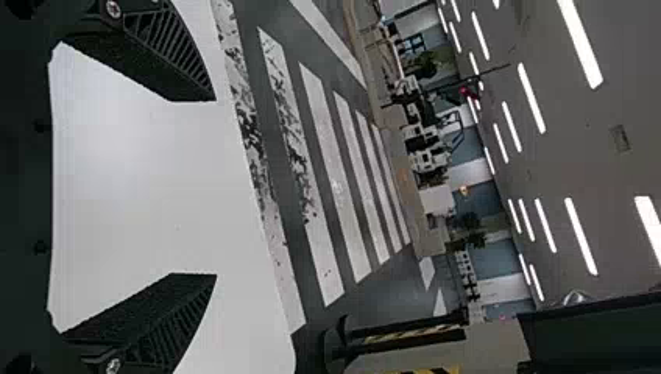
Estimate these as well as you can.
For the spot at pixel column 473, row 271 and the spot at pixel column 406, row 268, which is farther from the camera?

The spot at pixel column 473, row 271 is farther.

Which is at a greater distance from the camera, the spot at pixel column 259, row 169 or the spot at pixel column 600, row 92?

Probably the spot at pixel column 600, row 92.

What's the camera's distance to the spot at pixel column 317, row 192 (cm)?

Around 289 centimeters.

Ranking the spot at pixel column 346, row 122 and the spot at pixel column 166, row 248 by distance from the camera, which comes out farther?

The farther one is the spot at pixel column 346, row 122.

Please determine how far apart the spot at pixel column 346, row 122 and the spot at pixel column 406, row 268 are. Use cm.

Somewhere around 247 centimeters.

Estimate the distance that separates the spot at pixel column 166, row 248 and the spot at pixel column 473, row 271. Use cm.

About 1520 centimeters, straight-line.

